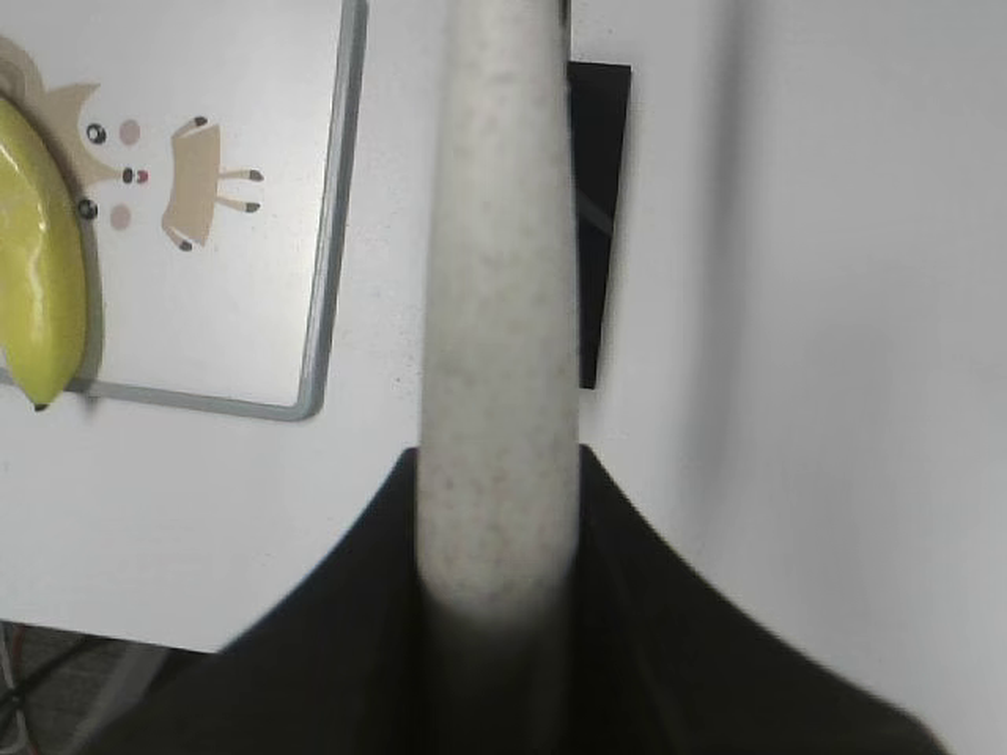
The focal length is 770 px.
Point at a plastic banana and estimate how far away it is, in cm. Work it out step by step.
Pixel: (43, 287)
Edges: (43, 142), (43, 406)
Span in pixels = 406 - 142 = 264 px
True span ≈ 12.7 cm
Distance = focal length × true span / span in pixels = 770 × 12.7 / 264 = 37.0 cm
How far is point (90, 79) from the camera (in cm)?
38.6
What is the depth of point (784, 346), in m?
0.375
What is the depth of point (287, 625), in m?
0.073
